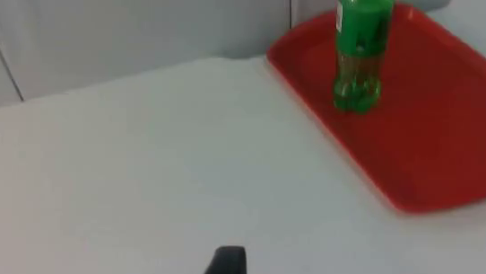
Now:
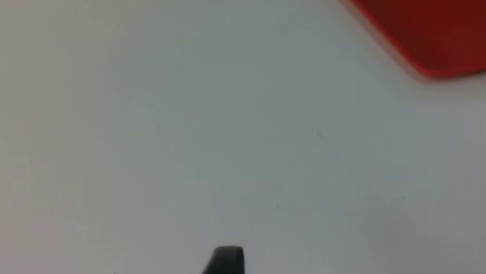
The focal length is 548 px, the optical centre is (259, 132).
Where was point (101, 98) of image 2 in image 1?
[101, 234]
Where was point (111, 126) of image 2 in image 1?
[110, 264]
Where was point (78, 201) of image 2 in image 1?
out of view
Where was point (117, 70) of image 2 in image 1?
[116, 204]
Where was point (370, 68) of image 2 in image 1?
[352, 203]
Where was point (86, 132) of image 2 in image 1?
[86, 270]
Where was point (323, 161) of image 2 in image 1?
out of view
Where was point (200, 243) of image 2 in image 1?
out of view
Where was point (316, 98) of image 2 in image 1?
[303, 234]
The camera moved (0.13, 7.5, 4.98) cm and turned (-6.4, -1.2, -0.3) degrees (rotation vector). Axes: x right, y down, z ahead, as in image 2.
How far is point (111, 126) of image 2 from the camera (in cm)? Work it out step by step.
Same point in image 1: (110, 264)
Lens distortion: small
Without the rotation = (110, 264) rotated by (6.4, 1.2, 0.3) degrees = (125, 199)
Parallax in y = 199 - 126 = 73 px
Pixels from centre = 199 - 132 = 67 px
Depth = (focal length * move down - pixels from centre * move ahead) / parallax = (548 * 7.5 - 67 * 4.98) / 73 = (4110 - 333.66) / 73 = 3776.34 / 73 = 51.7 cm
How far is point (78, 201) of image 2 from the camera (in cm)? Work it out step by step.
Same point in image 1: out of view, so can't triangulate
Depth by eye ~ 47.3 cm
